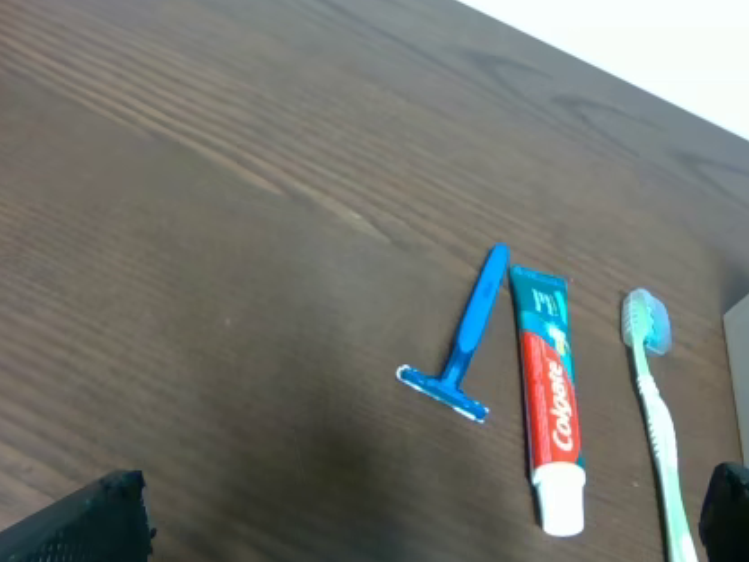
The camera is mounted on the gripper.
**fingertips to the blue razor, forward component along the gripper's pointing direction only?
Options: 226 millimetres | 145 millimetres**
145 millimetres

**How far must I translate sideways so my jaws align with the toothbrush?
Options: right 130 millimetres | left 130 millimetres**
right 130 millimetres

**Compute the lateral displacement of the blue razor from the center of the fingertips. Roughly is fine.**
right 12 millimetres

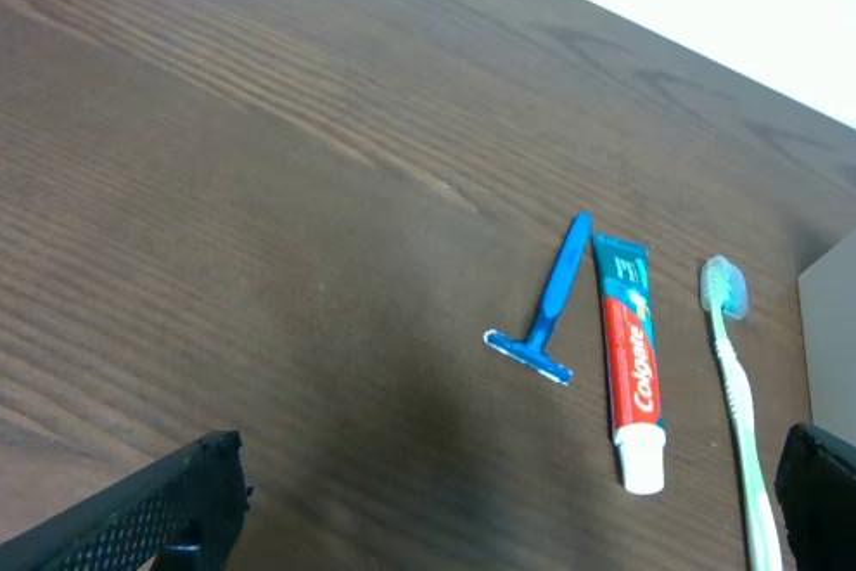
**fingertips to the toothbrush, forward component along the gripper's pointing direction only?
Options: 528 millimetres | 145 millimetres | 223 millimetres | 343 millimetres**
223 millimetres

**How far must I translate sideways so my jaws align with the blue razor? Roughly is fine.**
right 12 millimetres

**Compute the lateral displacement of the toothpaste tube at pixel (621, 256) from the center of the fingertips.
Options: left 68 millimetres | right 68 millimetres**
right 68 millimetres

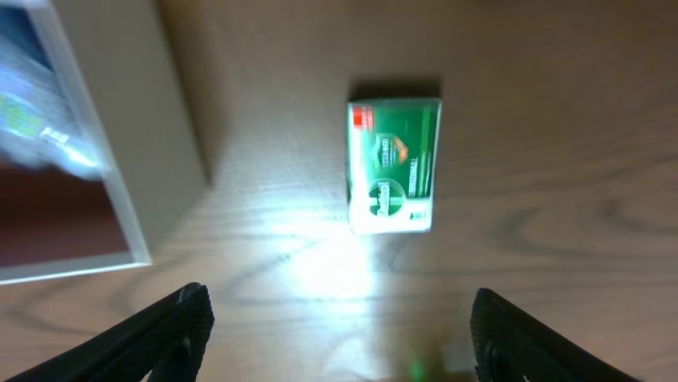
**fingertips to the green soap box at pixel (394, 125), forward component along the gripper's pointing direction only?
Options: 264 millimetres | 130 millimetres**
130 millimetres

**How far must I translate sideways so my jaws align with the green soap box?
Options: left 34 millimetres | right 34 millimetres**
right 34 millimetres

